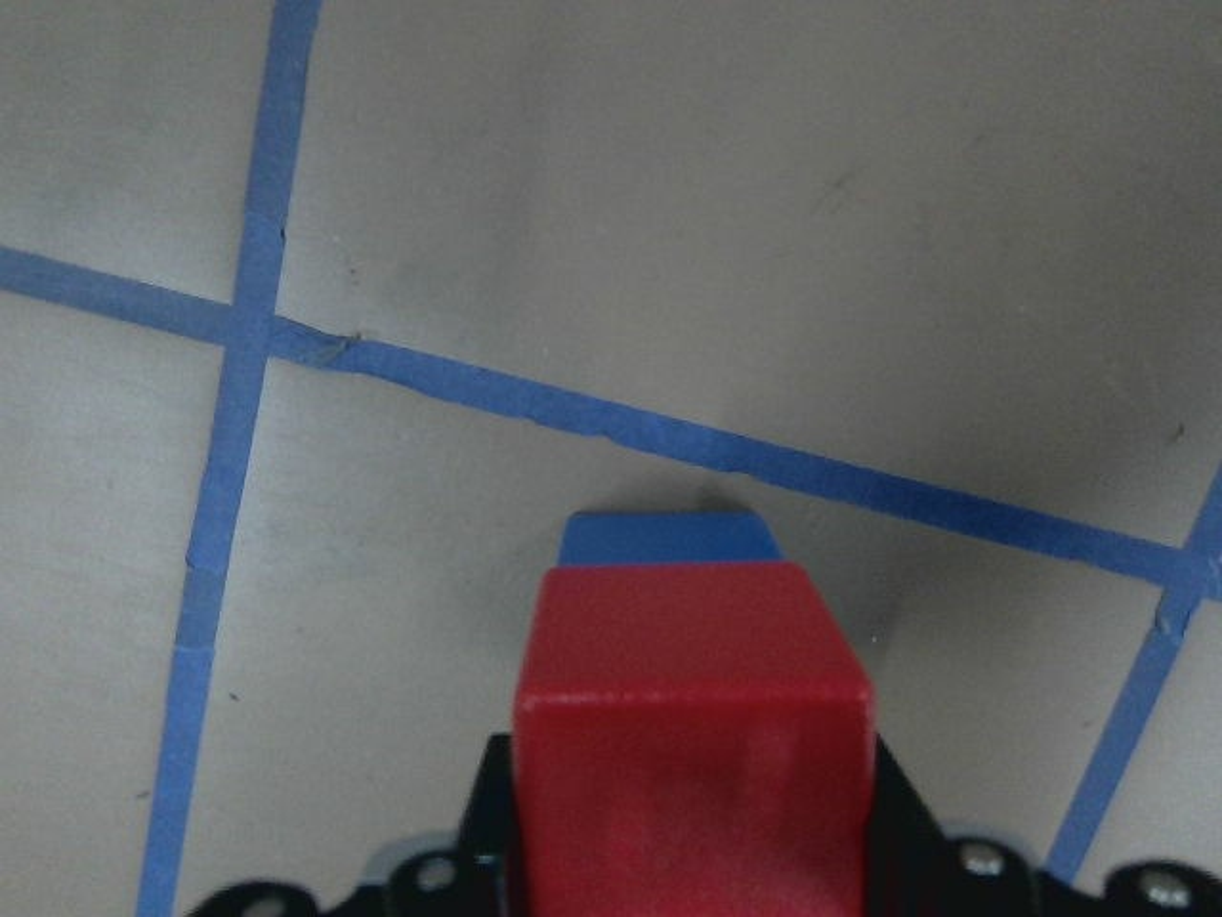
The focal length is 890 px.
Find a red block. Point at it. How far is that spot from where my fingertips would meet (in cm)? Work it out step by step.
Where the fingertips would meet: at (680, 778), depth ≈ 16.0 cm
Red block: at (694, 707), depth ≈ 12.1 cm
Forward = object depth − fingertip depth = 12.1 − 16.0 = -3.9 cm
Right of the fingertips ≈ -0.1 cm
Down from the fingertips ≈ -2.4 cm
Straight-line distance = √(forward² + right² + down²) = √((-3.9)² + (-0.1)² + (-2.4)²) = 4.6 cm
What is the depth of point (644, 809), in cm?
12.4
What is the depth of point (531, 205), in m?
0.20
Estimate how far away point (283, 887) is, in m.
0.11
